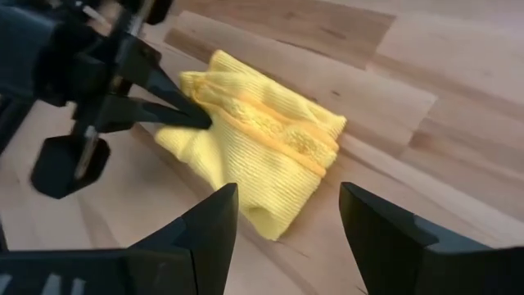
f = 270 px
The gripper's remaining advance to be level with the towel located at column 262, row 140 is 76 millimetres.
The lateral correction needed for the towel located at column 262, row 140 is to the left.
